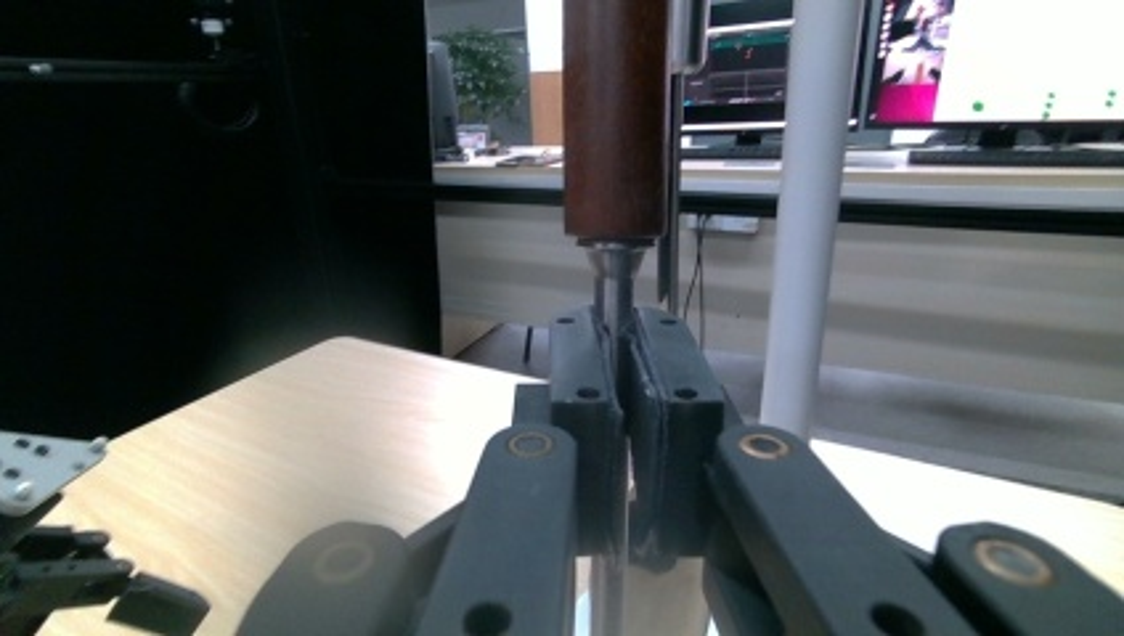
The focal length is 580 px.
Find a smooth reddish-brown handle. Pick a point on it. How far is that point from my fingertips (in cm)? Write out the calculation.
Where the fingertips would meet: at (605, 349), depth ~ 11.2 cm
Smooth reddish-brown handle: at (613, 30), depth ~ 8.8 cm
Forward = object depth - fingertip depth = 8.8 - 11.2 = -2.4 cm
Right of the fingertips ~ -0.1 cm
Down from the fingertips ~ -5.1 cm
Straight-line distance = sqrt(forward**2 + right**2 + down**2) = sqrt((-2.4)**2 + (-0.1)**2 + (-5.1)**2) = 5.6 cm
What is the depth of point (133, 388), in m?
1.301
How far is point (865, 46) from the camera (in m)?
1.456
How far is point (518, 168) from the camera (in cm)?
160.6
